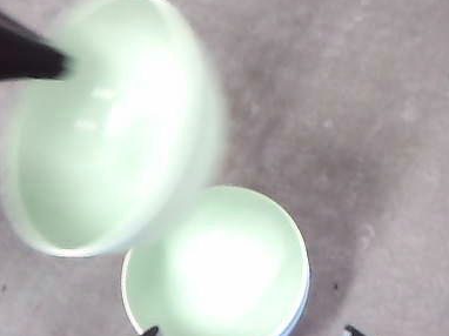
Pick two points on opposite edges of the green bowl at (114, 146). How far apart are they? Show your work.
Physical span ~ 12.8 cm
Edge pixels: (25, 85), (208, 180)
Span in pixels = sqrt((208 - 25)**2 + (180 - 85)**2) = 206 px
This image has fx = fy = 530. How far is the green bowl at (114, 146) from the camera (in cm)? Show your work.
Distance = focal length * physical span / span in pixels = 530 * 12.8 / 206 = 32.9 cm
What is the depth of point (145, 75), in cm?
32.5
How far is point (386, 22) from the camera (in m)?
0.547
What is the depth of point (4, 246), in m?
0.508
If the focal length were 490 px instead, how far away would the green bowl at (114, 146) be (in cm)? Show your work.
Distance = focal length * physical span / span in pixels = 490 * 12.8 / 206 = 30.4 cm
